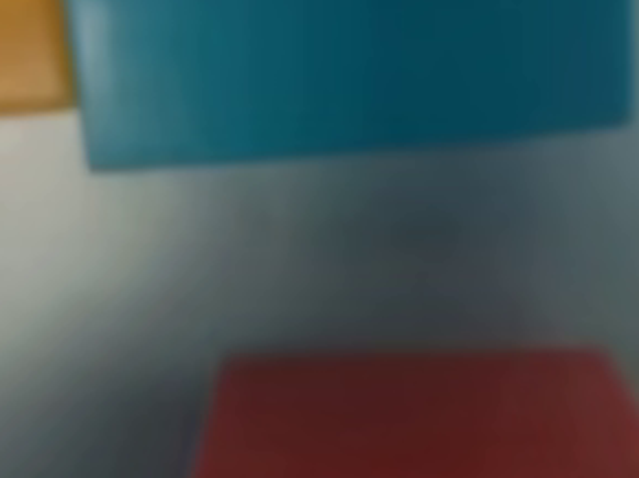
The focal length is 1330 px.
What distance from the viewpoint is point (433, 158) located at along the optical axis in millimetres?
135

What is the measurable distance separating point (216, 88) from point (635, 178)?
0.178 ft

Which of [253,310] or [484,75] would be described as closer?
[484,75]

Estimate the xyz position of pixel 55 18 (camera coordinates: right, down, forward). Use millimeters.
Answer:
(-19, -16, 99)

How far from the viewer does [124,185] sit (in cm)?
13.5

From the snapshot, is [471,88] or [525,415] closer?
[471,88]

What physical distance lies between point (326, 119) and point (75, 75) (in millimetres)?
18

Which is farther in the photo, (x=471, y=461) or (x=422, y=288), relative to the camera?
(x=422, y=288)

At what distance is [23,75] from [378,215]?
4.6 centimetres

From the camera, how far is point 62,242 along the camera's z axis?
0.444ft

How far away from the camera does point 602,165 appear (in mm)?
136

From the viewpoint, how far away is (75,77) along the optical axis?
0.325 ft

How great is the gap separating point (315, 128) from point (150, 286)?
0.042m

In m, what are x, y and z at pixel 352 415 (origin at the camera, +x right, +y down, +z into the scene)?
(0.003, 0.016, 0.121)

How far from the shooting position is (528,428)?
0.117 meters

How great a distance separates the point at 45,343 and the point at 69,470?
1.4 centimetres

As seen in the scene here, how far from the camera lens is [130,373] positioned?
13.7 cm

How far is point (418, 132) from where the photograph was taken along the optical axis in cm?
10.0

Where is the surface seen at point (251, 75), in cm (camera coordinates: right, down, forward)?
(-0.5, -1.2, 9.9)

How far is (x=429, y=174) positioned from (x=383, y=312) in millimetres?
15

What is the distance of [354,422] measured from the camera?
119 millimetres
